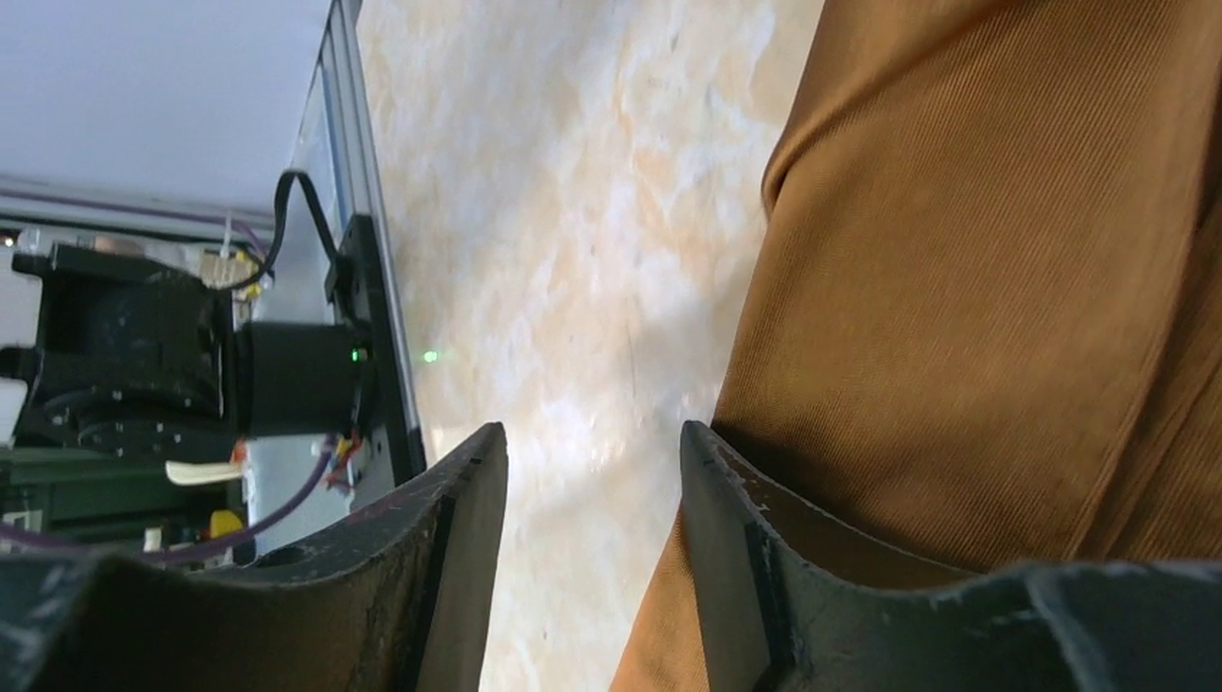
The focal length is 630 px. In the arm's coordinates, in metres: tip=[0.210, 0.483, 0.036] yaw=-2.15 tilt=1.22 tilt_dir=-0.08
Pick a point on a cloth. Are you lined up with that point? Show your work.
Cloth: at (973, 388)
Where the gripper would land, going straight down: (662, 434)
Gap right in the image ≈ 0.079 m
Gap up in the image ≈ 0.009 m
Image right, in the arm's axes = (cos(yaw), sin(yaw)) = (cos(-2.15), sin(-2.15)) = (-0.547, -0.837)
Image up, in the arm's axes = (-sin(yaw), cos(yaw)) = (0.837, -0.547)
Move = gap right × image right + gap up × image up = 0.079 × (-0.547, -0.837) + 0.009 × (0.837, -0.547) = (-0.036, -0.071) m
Goal = tip + move = (0.210, 0.483) + (-0.036, -0.071) = (0.174, 0.412) m
Length of the move = √((-0.036)² + (-0.071)²) = 0.080 m
Lined up (within 0.02 m)? 0.080 ≥ 0.02, so no
